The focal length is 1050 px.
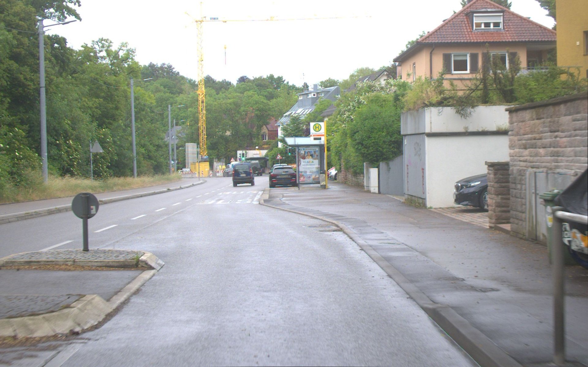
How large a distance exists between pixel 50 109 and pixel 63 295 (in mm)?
52428

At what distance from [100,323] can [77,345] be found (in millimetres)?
1021

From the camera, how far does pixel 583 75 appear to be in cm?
3623

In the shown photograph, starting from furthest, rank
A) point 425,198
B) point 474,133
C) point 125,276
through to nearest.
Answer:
point 425,198 → point 474,133 → point 125,276

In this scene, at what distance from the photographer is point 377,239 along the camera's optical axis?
20.0 metres

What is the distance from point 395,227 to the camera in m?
23.4

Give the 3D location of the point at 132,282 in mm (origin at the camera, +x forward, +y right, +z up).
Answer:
(13000, -1974, -1267)

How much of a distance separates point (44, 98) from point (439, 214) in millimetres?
40047

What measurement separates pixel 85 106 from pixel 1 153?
26.5 m

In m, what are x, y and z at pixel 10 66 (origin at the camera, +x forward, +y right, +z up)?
(59.07, -15.82, 6.35)

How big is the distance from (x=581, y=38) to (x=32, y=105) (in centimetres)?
3422

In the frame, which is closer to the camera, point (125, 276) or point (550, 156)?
point (125, 276)

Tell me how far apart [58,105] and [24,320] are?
187 feet

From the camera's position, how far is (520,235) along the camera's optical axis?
19778 mm

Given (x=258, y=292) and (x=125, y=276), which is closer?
(x=258, y=292)

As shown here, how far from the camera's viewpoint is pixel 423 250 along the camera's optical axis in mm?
17505

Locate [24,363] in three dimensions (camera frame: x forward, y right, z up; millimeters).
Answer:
(8499, -2166, -1479)

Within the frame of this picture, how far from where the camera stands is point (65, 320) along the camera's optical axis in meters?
9.39

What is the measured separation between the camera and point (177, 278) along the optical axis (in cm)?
1376

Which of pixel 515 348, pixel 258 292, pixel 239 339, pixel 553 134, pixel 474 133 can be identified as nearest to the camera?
pixel 515 348

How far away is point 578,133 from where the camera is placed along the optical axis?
15.9 metres

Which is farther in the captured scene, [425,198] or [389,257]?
[425,198]

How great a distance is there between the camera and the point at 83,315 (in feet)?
31.6
